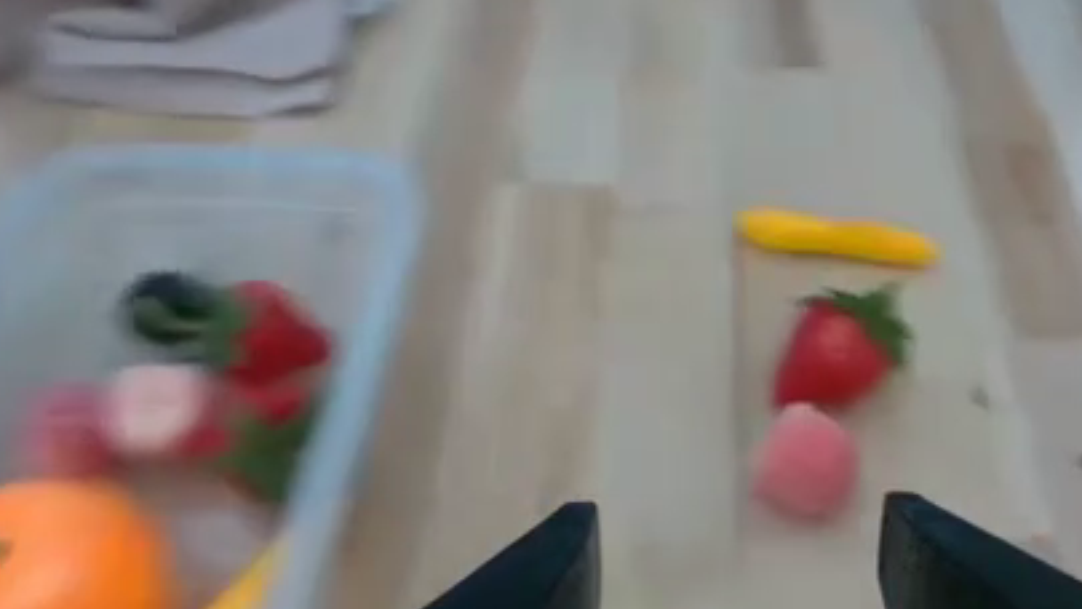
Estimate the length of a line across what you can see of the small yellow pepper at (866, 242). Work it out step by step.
Physical size ≈ 7.1 cm
Edge pixels: (737, 224), (938, 253)
Apparent size = √((938 − 737)² + (253 − 224)²) = 203 px
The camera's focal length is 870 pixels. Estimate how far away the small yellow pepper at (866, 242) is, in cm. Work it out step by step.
Distance = focal length × physical size / apparent size = 870 × 7.1 / 203 = 30.4 cm
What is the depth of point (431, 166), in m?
0.340
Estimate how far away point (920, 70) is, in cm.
38.1
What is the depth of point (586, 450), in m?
0.261
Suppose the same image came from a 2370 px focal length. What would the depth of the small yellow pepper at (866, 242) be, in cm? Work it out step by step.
Distance = focal length × physical size / apparent size = 2370 × 7.1 / 203 = 82.9 cm
